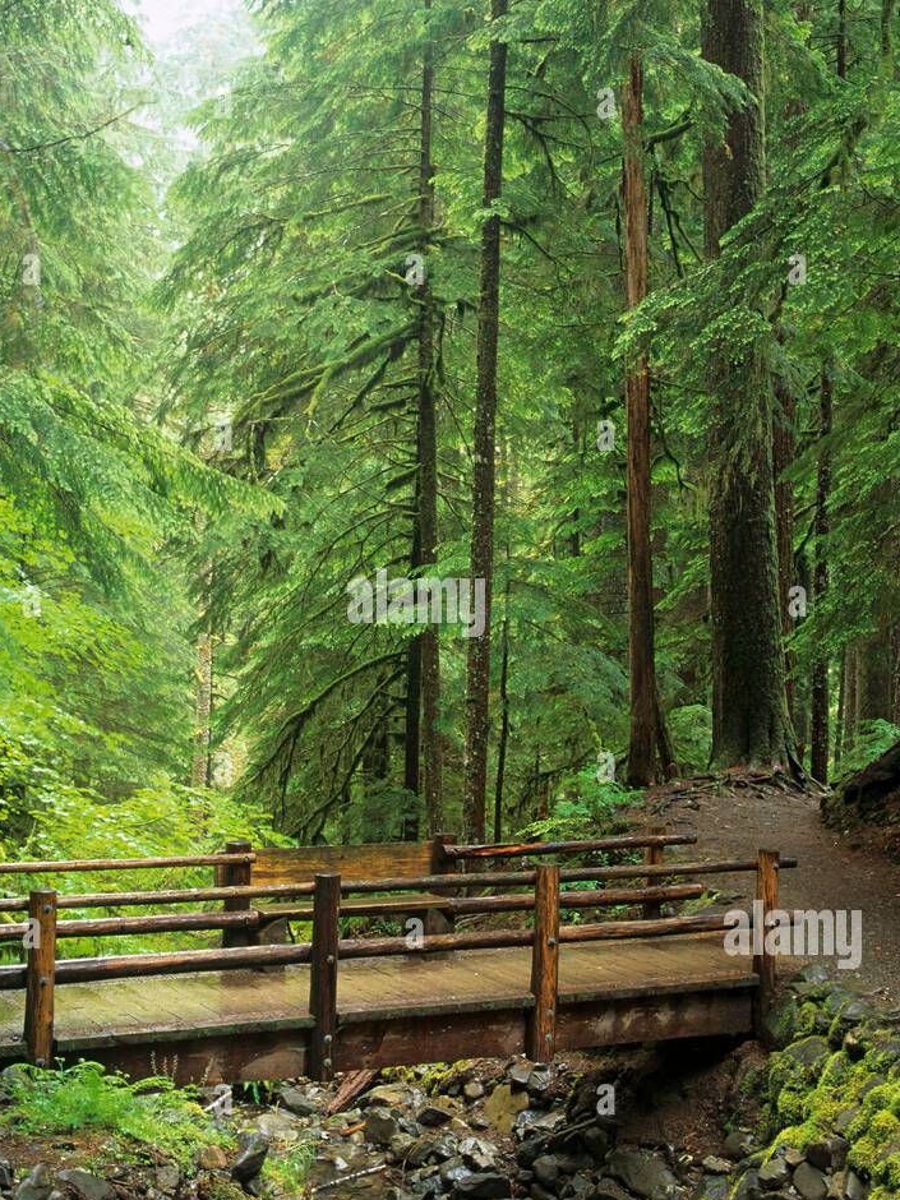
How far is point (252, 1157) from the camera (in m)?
6.707
